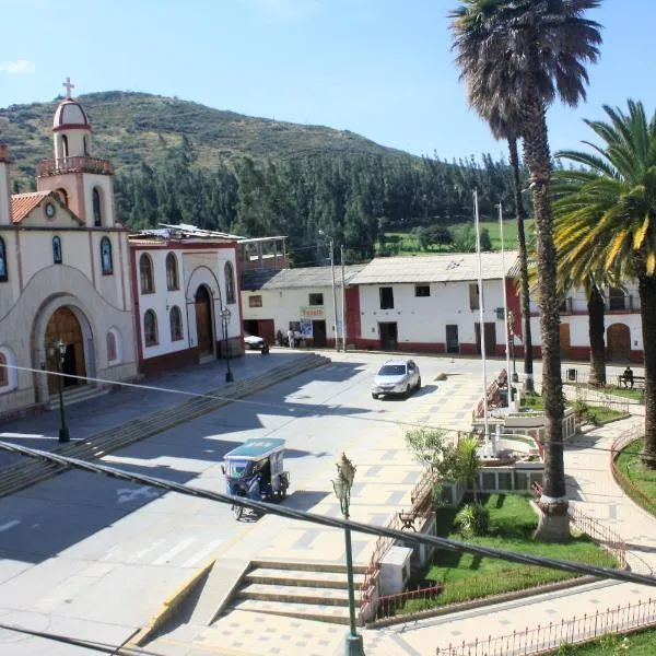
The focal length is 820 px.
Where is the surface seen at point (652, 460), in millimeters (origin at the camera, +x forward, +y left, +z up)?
(21734, -8565, -3510)

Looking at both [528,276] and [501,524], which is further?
[528,276]

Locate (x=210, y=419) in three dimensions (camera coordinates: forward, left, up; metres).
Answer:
(29.72, 4.25, -3.30)

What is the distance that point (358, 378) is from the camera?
38.3 meters

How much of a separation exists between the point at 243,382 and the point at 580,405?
14070 millimetres

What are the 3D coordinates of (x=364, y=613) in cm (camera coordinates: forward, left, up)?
(1372, -61, -477)

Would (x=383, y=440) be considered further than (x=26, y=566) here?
Yes

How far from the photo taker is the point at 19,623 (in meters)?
13.7

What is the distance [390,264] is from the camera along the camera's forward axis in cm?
4919

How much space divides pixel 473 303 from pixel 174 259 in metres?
16.6

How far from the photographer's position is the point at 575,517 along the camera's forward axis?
18609mm

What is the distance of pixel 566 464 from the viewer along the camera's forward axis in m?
23.2

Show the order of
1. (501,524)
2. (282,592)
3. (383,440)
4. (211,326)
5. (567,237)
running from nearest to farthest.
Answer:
(282,592), (501,524), (567,237), (383,440), (211,326)

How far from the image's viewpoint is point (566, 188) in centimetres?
2284

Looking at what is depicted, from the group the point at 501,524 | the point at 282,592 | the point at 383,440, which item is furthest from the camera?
the point at 383,440

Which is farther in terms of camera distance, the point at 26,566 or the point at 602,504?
the point at 602,504

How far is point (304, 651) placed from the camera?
12.8 metres

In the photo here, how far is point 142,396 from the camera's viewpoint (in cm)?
3231

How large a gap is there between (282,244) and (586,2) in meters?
52.0

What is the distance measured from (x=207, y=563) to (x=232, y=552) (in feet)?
1.96

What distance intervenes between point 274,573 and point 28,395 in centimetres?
1728

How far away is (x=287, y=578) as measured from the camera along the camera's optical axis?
14969 millimetres

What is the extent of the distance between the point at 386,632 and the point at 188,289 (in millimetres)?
29352
